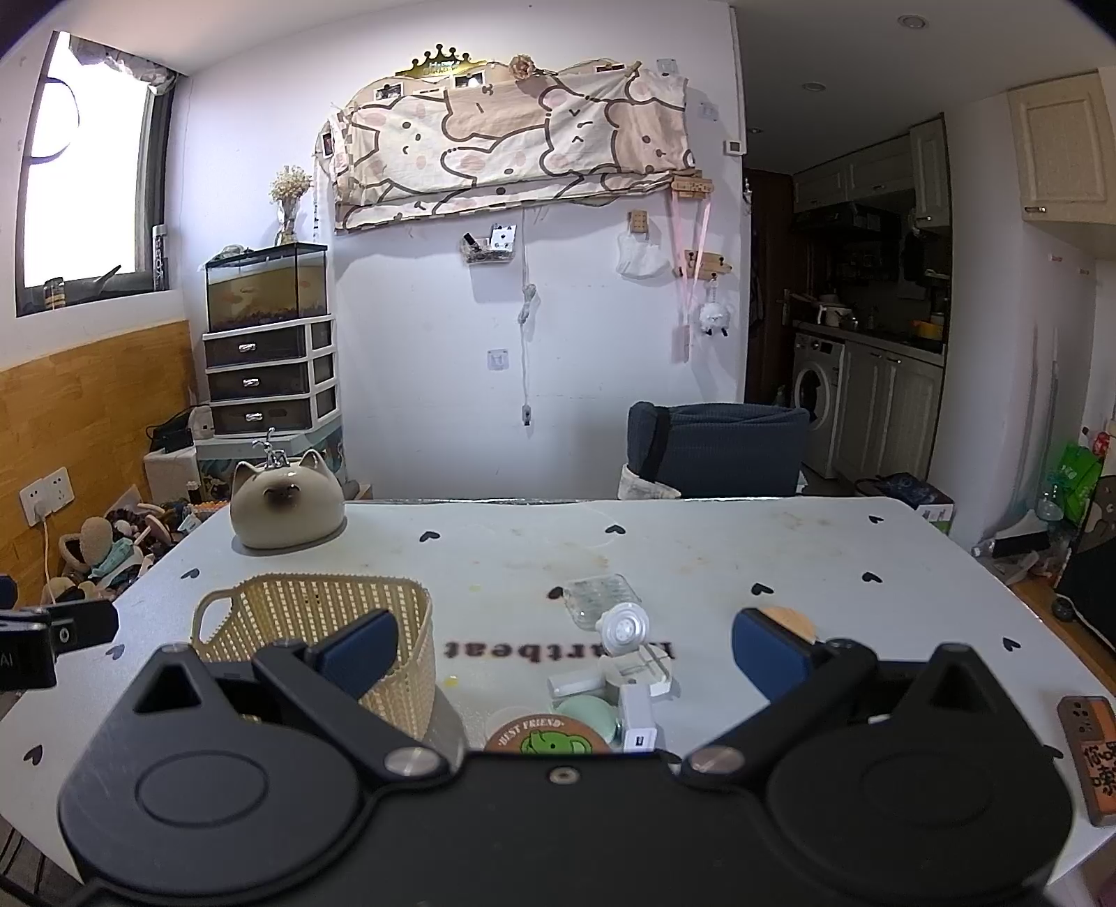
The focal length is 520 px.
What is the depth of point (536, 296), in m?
1.313
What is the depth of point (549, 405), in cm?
142.3
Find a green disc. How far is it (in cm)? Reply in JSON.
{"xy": [590, 716], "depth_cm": 38.6}
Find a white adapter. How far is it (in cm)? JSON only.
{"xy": [640, 726], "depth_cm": 35.2}
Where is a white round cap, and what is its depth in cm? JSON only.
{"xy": [623, 630], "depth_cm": 47.8}
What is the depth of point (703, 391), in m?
1.410
